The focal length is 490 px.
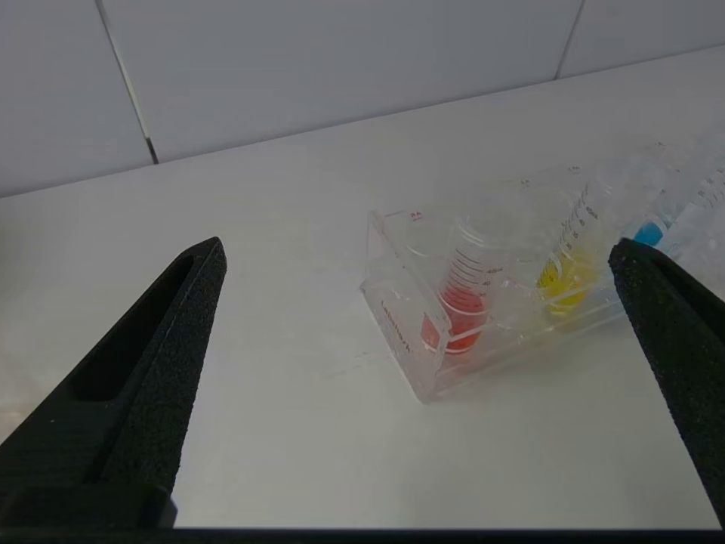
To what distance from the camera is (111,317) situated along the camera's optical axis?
30.2 centimetres

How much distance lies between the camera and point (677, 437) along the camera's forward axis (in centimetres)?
26.7

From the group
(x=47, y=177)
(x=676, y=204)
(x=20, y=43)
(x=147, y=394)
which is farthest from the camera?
(x=47, y=177)

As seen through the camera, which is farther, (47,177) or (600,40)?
(600,40)

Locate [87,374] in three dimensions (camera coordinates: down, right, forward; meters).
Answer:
(0.016, -0.044, 0.078)

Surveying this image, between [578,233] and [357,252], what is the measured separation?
151mm

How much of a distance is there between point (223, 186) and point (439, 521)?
10.77 inches

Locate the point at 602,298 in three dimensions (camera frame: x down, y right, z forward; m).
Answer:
(0.017, 0.155, 0.308)

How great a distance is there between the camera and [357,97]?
0.421 meters

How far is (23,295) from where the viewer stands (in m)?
0.308

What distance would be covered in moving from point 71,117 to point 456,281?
293mm

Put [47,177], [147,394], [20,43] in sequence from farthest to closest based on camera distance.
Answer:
[47,177], [20,43], [147,394]

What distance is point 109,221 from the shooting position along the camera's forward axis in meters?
0.350

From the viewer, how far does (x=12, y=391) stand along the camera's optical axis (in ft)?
0.883

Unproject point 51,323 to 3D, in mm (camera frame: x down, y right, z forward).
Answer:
(31, -186, 297)

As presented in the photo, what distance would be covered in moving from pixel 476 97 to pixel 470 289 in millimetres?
320

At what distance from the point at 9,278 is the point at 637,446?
39.2 centimetres

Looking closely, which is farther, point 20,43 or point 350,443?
point 20,43

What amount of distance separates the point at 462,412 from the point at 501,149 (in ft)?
0.804

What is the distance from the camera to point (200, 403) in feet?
0.892

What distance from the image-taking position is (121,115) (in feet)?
1.147

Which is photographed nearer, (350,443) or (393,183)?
(350,443)

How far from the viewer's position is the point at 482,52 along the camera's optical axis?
0.440 meters
